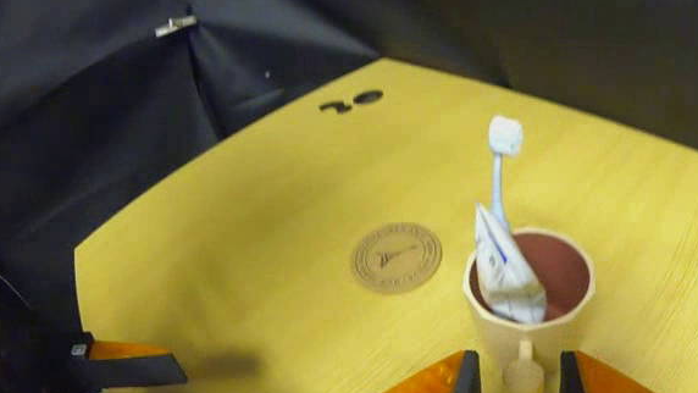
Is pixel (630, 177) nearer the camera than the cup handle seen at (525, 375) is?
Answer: Nope
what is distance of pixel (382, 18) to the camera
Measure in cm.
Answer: 61.9 centimetres
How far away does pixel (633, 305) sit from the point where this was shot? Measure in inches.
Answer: 8.7 inches
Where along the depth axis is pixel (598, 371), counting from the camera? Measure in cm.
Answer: 10.1 centimetres
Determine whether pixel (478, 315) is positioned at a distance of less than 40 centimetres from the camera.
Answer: Yep
